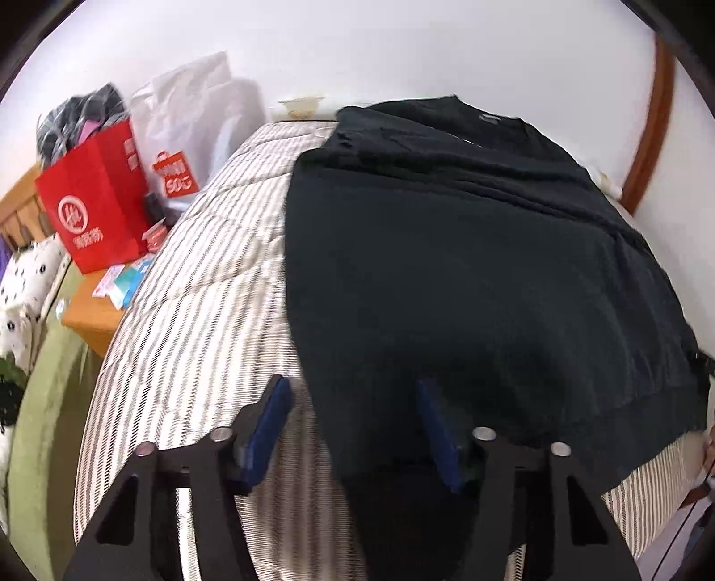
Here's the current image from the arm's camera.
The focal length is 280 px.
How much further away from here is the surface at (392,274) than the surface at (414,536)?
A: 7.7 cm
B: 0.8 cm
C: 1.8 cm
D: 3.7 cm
A
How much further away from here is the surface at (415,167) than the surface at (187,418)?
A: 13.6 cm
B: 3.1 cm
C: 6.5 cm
A
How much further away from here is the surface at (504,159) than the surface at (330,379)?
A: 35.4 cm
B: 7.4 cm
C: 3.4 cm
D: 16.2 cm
D
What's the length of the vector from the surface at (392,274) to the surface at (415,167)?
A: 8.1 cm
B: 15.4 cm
B
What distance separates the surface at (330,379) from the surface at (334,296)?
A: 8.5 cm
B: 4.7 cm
B
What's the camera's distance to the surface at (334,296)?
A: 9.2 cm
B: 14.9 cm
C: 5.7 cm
B
